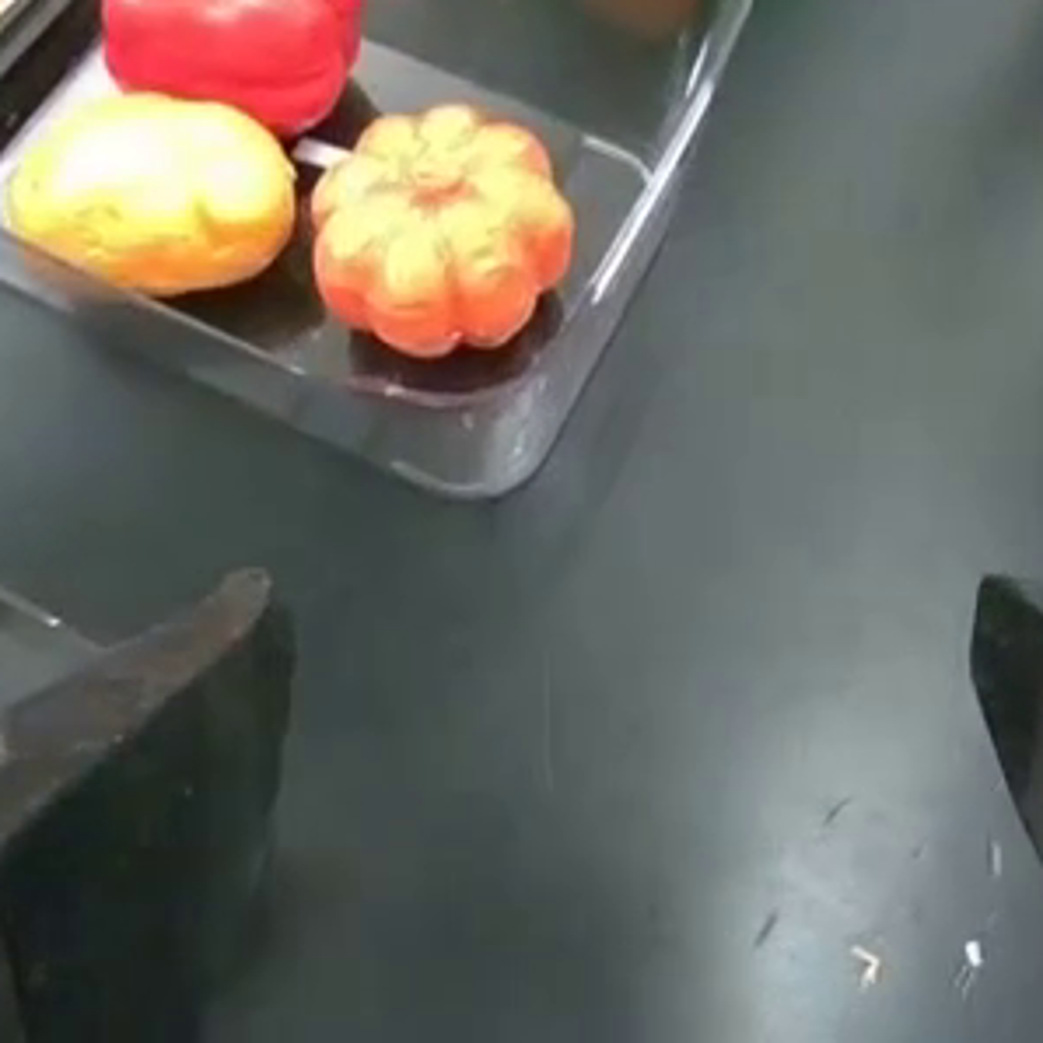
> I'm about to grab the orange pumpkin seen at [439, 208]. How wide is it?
7.9 cm
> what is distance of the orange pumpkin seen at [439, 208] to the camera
33.6 cm
